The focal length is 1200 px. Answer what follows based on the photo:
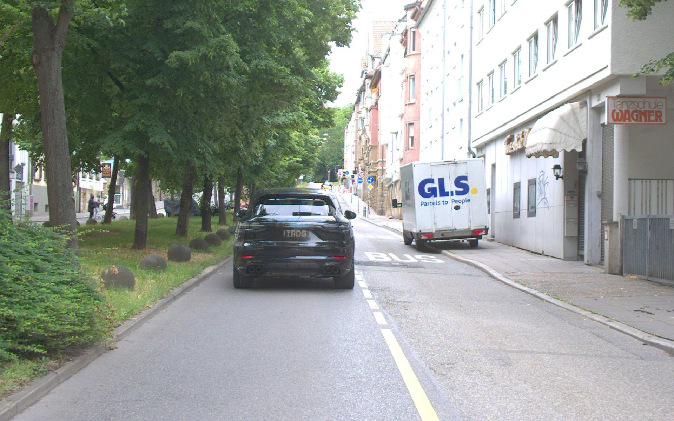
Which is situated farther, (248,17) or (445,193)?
(445,193)

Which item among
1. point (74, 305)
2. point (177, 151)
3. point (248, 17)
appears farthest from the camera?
point (248, 17)

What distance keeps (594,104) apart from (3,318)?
21.2 meters

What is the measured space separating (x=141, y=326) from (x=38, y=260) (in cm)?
347

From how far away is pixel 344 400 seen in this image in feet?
29.5

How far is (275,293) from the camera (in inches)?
792

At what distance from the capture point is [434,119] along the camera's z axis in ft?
244

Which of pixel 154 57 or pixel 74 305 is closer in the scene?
pixel 74 305

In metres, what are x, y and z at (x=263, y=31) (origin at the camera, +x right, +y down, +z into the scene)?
(-1.70, -4.13, 28.56)

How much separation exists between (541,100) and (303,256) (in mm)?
18135

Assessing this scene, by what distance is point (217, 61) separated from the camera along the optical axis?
2309cm

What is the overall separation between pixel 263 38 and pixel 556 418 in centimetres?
2074

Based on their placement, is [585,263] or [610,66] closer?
[610,66]

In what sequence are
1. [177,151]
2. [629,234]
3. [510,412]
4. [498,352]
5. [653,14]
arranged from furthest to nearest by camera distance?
[629,234] > [177,151] > [653,14] > [498,352] > [510,412]

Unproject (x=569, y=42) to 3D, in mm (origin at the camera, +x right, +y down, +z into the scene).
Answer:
(5971, -4150, 30608)

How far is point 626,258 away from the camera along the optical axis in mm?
25535

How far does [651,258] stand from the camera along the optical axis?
24005 millimetres

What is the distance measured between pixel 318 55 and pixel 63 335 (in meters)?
19.6

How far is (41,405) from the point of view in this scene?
8.52m

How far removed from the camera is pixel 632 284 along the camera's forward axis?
2351 cm

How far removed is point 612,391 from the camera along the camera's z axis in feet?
32.7

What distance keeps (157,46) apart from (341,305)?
31.1 feet

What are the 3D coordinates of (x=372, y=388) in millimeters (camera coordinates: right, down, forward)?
(300, 1436, 9530)
